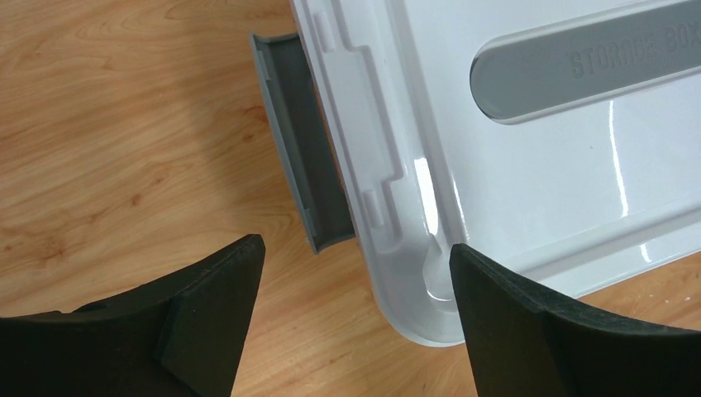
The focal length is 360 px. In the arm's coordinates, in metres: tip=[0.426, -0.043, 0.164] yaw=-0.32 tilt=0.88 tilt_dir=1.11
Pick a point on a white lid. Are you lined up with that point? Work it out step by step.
White lid: at (560, 186)
Going straight down, the gripper lands at: (347, 240)
Offset right in the picture ~ 0.092 m
Offset up in the picture ~ 0.027 m
Picture right, in the arm's axes = (cos(yaw), sin(yaw)) = (cos(-0.32), sin(-0.32)) = (0.949, -0.315)
Picture up, in the arm's axes = (-sin(yaw), cos(yaw)) = (0.315, 0.949)
Move = offset right * picture right + offset up * picture up = 0.092 * (0.949, -0.315) + 0.027 * (0.315, 0.949) = (0.096, -0.003) m
New position = tip + move = (0.426, -0.043) + (0.096, -0.003) = (0.522, -0.046) m
Distance to move = sqrt(0.096**2 + (-0.003)**2) = 0.096 m
Lined up (within 0.02 m)? 0.096 >= 0.02, so no
